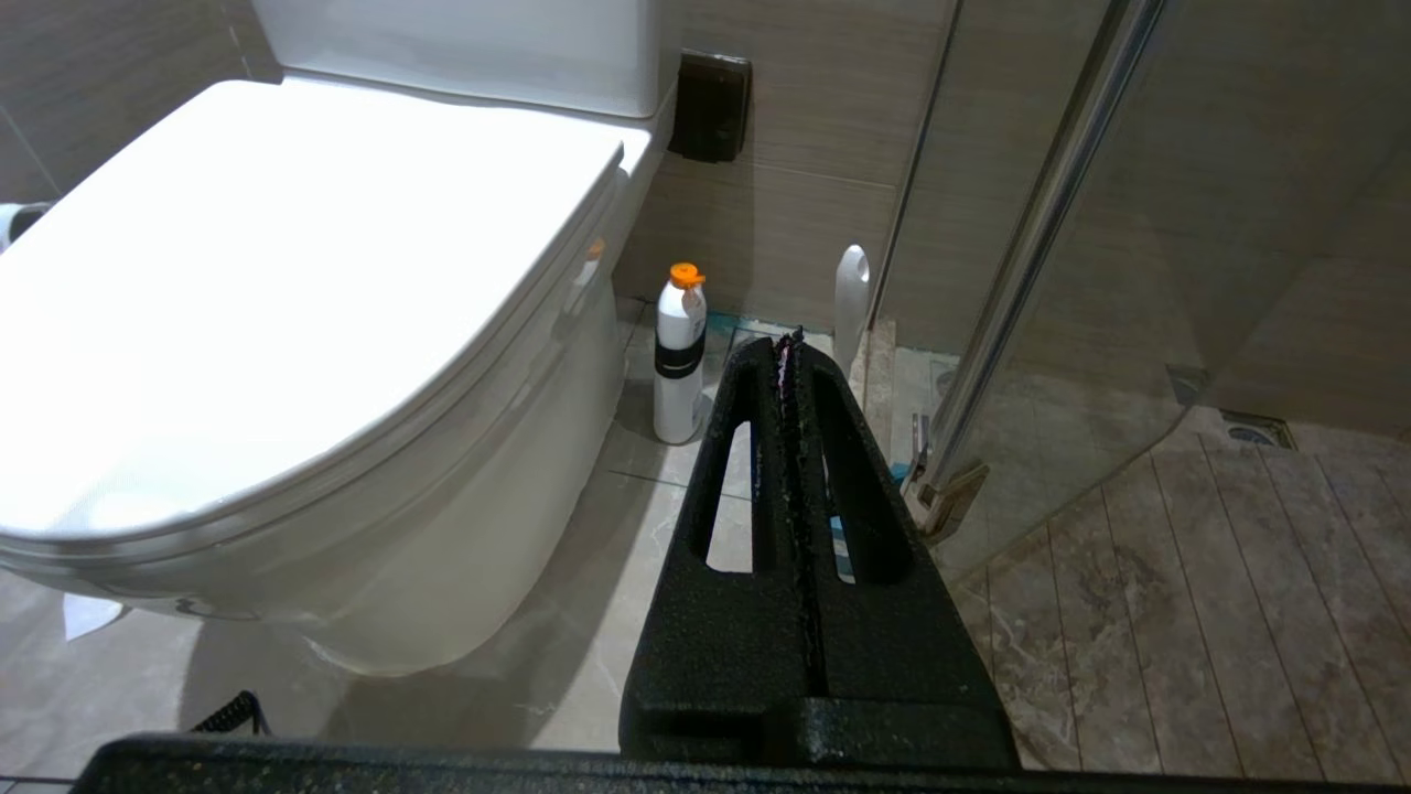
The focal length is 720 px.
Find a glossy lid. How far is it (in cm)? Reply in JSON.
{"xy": [277, 268], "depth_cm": 49.3}
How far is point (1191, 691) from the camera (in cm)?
71.9
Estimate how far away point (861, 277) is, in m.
0.535
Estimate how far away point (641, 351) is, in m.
1.048
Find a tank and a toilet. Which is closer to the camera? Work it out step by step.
Tank: at (560, 53), depth ~ 67.9 cm
Toilet: at (311, 345), depth ~ 44.3 cm
Depths: 44.3 < 67.9
Answer: toilet
